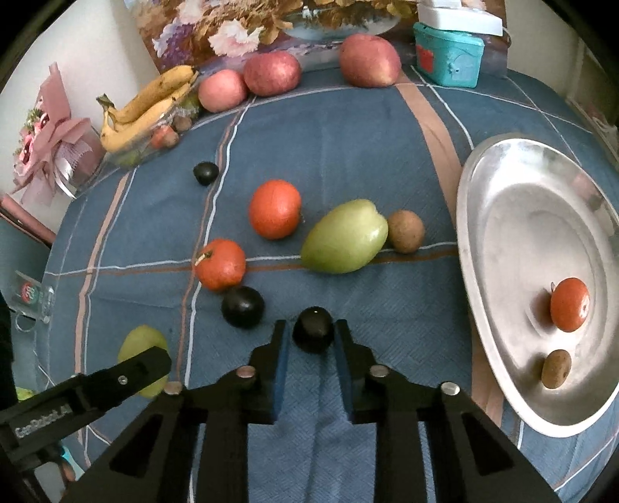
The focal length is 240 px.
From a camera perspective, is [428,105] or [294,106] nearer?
[428,105]

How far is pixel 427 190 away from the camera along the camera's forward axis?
0.153 meters

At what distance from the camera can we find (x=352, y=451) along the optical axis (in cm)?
10.6

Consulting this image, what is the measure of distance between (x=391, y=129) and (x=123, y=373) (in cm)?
26.5

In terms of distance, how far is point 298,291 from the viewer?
0.498ft

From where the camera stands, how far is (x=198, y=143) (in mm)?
253

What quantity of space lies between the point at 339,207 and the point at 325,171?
65mm

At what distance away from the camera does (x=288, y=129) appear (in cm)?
21.3

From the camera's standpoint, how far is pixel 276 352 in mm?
93

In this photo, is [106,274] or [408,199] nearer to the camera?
[408,199]

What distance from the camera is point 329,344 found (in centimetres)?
12.5

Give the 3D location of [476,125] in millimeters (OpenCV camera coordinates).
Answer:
(168, -140, 161)

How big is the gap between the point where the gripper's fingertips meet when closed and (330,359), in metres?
0.022

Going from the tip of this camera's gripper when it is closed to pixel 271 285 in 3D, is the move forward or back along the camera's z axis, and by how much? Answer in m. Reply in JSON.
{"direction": "forward", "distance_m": 0.028}

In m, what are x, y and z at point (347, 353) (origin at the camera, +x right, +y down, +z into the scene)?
(0.016, 0.036, 0.092)

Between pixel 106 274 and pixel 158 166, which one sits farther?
pixel 158 166

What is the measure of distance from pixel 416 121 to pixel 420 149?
4.2 centimetres

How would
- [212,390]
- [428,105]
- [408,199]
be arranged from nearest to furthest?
[212,390]
[408,199]
[428,105]

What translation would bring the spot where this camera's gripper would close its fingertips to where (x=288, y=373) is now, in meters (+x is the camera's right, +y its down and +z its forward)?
(-0.013, 0.029, 0.004)

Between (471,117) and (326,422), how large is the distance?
297 mm

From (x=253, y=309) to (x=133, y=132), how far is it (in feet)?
1.072

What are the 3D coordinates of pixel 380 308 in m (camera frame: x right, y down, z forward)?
(0.043, 0.025, 0.135)

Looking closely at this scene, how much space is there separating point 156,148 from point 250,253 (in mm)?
273

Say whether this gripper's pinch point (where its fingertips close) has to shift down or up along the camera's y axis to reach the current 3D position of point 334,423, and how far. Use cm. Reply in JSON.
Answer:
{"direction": "down", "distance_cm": 5.5}

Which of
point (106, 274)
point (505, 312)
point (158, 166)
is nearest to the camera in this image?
point (505, 312)

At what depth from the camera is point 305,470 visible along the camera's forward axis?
10.6 centimetres

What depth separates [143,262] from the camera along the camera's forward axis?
0.200m
